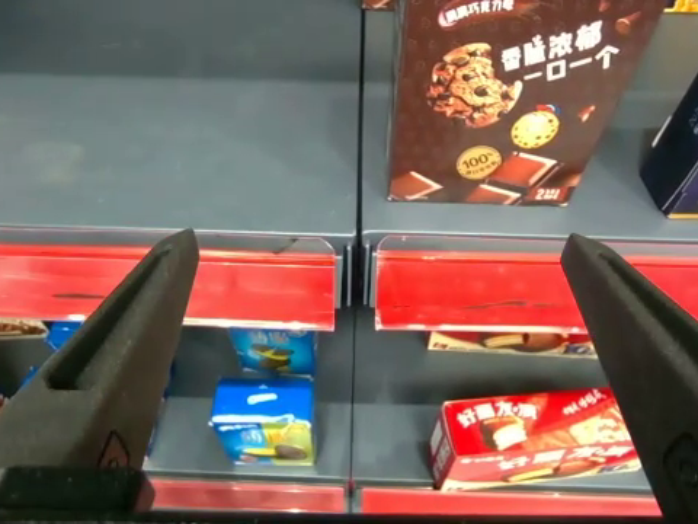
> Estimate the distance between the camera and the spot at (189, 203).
10 inches
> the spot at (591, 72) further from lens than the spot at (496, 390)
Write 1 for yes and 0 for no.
0
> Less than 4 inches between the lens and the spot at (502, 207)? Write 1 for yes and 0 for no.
0
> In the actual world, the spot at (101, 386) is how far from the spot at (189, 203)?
7 inches
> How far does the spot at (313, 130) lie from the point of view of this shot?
11 inches
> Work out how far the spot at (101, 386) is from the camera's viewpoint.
3 inches
